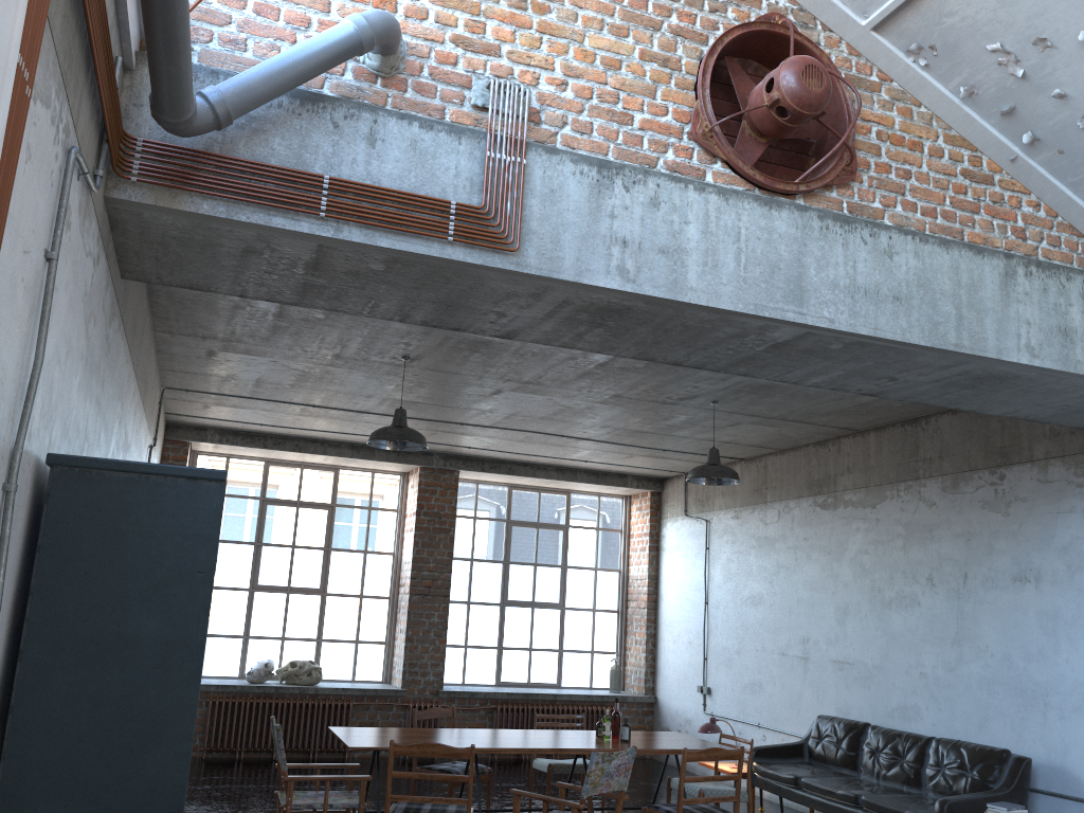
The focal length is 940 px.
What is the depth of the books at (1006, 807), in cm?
652.8
